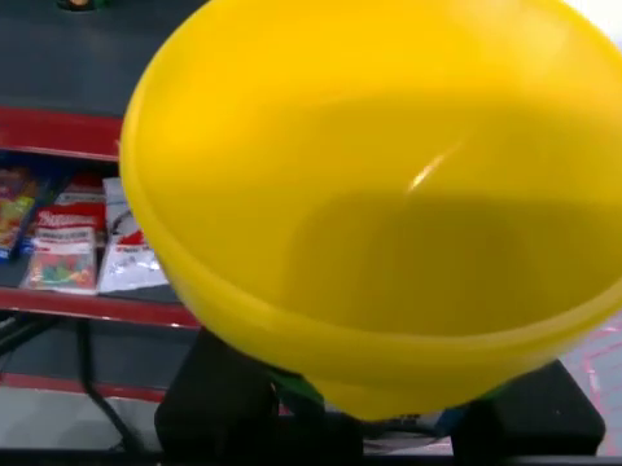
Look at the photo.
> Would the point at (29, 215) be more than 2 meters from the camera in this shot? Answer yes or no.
No
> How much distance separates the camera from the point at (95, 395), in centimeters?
101.7 centimeters
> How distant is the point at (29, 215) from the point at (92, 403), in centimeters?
54.3 centimeters
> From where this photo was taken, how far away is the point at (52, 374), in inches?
40.4 inches
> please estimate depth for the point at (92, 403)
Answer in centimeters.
105.7 centimeters
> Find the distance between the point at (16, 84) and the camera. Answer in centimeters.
40.0 centimeters
